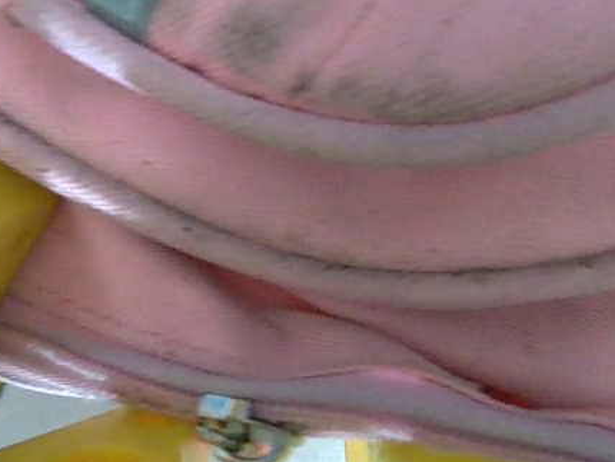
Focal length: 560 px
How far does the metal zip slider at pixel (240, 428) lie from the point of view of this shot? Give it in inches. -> About 2.9 in.
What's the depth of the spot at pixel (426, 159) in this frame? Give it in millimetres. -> About 62 mm.
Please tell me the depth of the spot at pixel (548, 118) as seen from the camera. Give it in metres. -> About 0.060 m.
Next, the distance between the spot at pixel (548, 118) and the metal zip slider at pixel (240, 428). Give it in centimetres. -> About 5.2 cm.
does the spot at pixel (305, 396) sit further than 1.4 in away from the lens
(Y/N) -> Y.
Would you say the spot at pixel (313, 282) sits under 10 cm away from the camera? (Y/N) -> Y.
